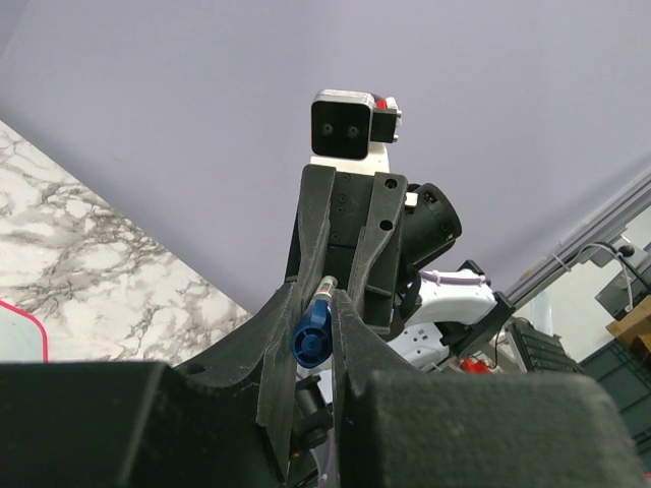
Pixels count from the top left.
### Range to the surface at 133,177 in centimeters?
~79.9 cm

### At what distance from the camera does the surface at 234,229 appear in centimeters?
~82.3 cm

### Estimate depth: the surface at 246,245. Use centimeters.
~83.4 cm

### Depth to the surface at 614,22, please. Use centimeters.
~61.7 cm

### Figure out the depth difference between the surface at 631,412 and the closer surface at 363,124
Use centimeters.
~192.7 cm

